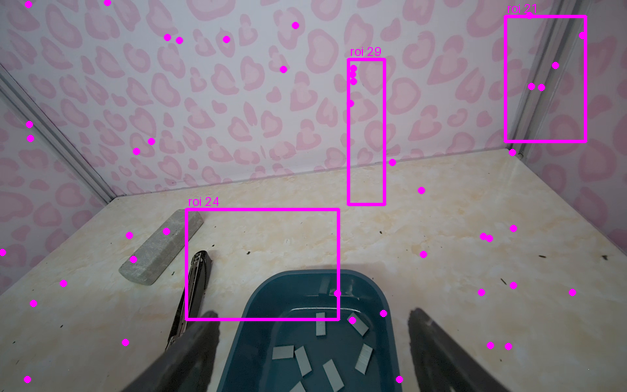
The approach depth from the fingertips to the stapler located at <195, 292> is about 18.4 cm.
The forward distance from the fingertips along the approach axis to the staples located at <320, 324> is 12.2 cm.
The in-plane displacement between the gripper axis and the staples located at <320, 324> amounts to 1.4 cm right and 17.8 cm down.
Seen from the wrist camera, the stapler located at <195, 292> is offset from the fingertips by 17.8 cm left.
